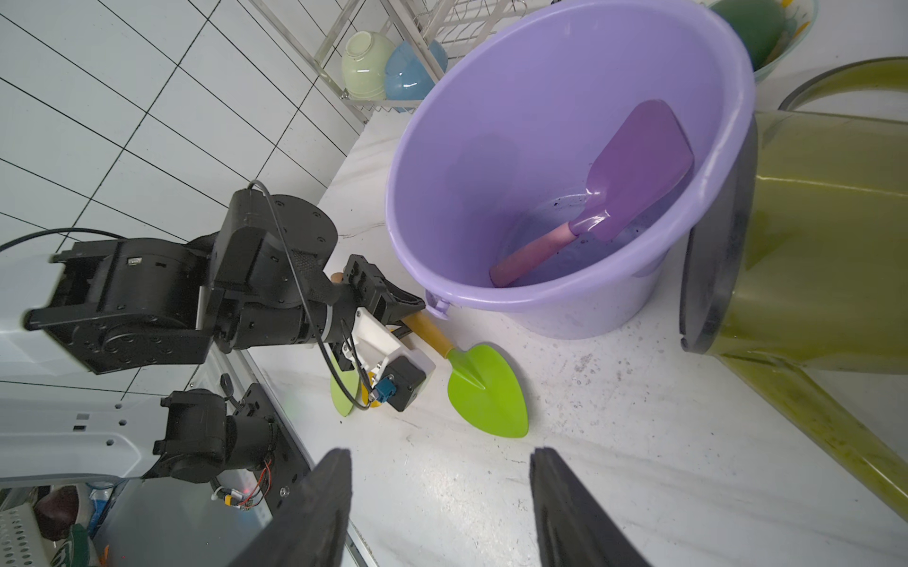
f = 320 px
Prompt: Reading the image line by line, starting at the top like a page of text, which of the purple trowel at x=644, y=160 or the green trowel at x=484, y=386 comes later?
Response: the green trowel

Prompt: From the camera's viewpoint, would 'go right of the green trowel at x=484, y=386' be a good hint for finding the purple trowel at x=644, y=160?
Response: yes

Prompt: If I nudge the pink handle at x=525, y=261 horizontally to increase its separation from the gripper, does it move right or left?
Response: right

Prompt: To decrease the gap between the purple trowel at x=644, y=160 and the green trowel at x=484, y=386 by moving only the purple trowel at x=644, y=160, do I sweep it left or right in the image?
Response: left

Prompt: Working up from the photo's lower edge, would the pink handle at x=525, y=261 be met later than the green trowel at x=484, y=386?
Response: yes

